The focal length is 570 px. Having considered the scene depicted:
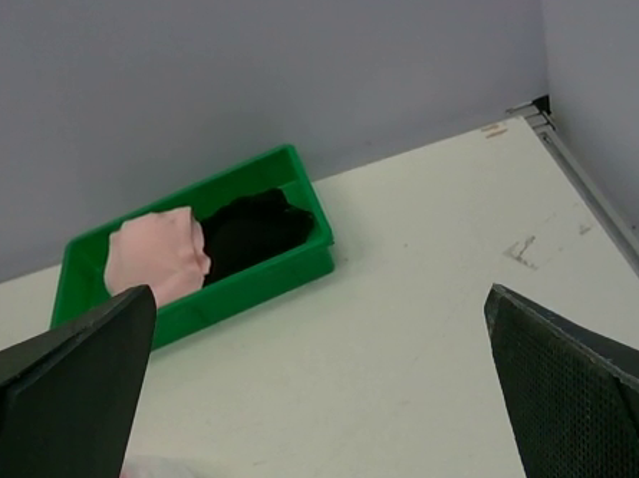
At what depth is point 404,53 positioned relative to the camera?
0.77 metres

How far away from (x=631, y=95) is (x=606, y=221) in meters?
0.14

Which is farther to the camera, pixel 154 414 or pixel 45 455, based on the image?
pixel 154 414

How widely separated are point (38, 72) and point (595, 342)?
2.700ft

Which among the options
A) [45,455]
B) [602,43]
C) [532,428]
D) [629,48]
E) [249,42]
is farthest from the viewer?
[249,42]

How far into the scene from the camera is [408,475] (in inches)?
19.13

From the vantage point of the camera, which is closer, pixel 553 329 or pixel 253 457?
pixel 553 329

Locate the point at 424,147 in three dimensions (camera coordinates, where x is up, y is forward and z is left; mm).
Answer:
(133, 814, -152)

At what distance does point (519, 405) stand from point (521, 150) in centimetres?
67.2

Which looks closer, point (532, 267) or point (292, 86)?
point (532, 267)

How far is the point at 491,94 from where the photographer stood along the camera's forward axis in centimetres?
81.7

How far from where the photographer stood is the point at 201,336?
0.69m

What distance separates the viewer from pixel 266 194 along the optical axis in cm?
74.9

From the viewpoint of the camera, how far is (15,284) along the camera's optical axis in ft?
3.03

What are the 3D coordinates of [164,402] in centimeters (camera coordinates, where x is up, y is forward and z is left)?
(-18.1, 63.4, 17.2)

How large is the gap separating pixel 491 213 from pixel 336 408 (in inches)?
11.70

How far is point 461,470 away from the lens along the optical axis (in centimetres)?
47.4

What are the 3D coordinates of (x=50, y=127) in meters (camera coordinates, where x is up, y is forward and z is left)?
(0.163, 0.811, 0.390)

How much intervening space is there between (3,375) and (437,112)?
80.5 cm

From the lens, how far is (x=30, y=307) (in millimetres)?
861

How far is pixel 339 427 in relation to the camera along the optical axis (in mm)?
541

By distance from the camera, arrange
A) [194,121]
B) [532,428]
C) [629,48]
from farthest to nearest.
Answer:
[194,121] > [629,48] > [532,428]
